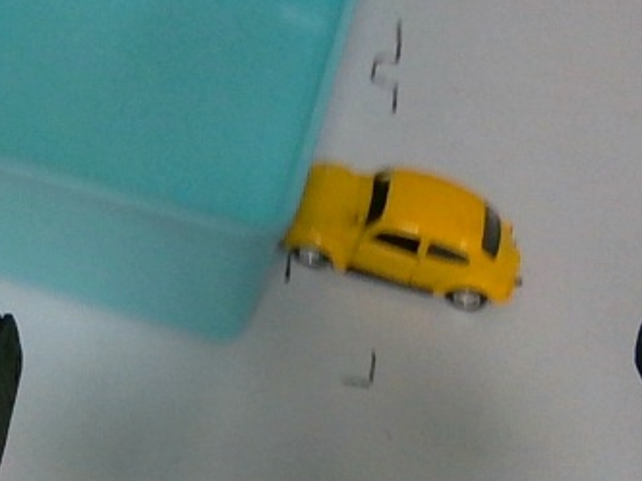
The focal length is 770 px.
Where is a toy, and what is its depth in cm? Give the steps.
Pixel: (414, 230)
Opposite edges: (396, 281), (425, 175)
Span in the image = sqrt((425 - 396)^2 + (281 - 175)^2) = 110 px
Physical span: about 4.8 cm
Depth = focal length * physical span / span in the image = 770 * 4.8 / 110 = 33.6 cm
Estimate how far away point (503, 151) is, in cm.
42.5
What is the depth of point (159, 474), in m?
0.289
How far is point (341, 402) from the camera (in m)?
0.317
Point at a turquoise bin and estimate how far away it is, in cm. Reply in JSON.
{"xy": [118, 101], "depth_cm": 41.7}
